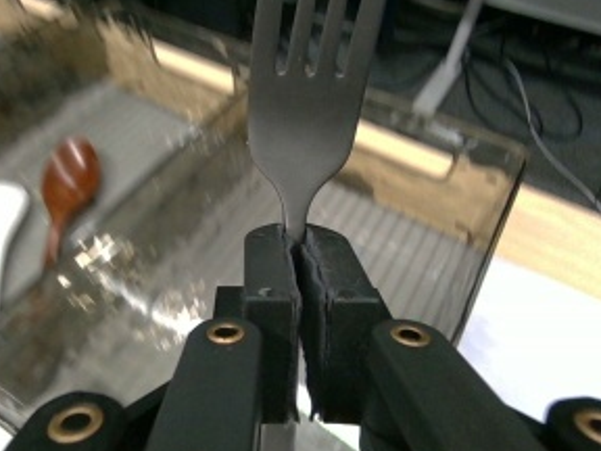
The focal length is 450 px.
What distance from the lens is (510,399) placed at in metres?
0.255

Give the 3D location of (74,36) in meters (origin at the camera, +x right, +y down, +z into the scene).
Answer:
(-0.176, -0.148, 0.334)

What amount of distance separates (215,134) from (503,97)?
4.743ft

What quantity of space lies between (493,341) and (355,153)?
14.6 centimetres

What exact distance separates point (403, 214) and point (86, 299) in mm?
214

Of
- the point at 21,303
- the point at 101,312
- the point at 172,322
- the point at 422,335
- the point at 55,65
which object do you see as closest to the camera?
the point at 422,335

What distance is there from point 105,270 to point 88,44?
0.220 m

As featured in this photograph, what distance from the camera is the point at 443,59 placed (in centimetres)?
160.0

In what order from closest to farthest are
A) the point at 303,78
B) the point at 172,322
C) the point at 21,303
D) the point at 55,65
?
the point at 303,78
the point at 21,303
the point at 172,322
the point at 55,65

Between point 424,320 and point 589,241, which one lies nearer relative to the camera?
point 424,320

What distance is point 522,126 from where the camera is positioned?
141.9 centimetres

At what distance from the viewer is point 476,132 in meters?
0.272

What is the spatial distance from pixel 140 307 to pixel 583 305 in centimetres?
26.7

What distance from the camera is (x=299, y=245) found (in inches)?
4.11

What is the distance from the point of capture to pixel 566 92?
1516 mm

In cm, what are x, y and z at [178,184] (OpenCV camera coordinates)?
(-6.8, -2.3, 24.7)

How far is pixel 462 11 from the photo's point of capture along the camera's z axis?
175.7 cm

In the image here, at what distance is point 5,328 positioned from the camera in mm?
182

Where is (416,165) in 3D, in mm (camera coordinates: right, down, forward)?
(74, -39, 307)

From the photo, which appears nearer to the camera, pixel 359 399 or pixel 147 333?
pixel 359 399

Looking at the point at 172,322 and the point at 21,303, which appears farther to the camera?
the point at 172,322

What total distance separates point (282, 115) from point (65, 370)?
0.699 ft

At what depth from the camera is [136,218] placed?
232 mm
